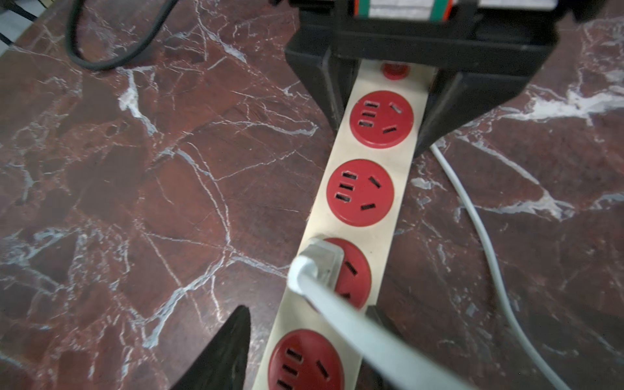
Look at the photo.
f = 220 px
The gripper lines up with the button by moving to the right.
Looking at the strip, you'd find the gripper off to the left in this shot.
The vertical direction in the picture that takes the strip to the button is up.
